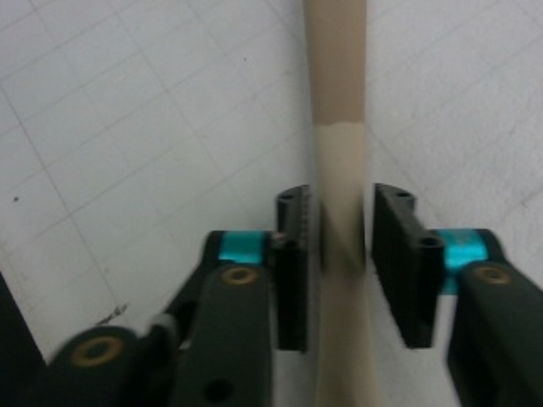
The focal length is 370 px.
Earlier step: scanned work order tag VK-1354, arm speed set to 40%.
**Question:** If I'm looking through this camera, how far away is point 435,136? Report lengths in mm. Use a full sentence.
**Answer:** Along the camera's viewing axis, point 435,136 is 114mm out.

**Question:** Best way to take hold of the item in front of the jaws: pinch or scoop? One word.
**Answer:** Pinch

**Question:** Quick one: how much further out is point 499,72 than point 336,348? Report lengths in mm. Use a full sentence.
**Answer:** From the viewpoint, point 499,72 is farther than point 336,348 by approximately 29mm.

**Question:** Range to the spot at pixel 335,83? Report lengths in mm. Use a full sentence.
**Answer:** The spot at pixel 335,83 appears at a camera distance of 95mm.

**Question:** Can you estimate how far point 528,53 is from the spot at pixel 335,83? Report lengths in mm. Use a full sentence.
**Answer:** A string stretched from the spot at pixel 335,83 to point 528,53 would measure 76mm.

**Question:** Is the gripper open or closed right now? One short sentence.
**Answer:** The gripper is open, with a gap between its jaws.

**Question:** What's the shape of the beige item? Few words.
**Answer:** Long, narrow strip

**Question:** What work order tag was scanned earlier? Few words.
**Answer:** VK-1354

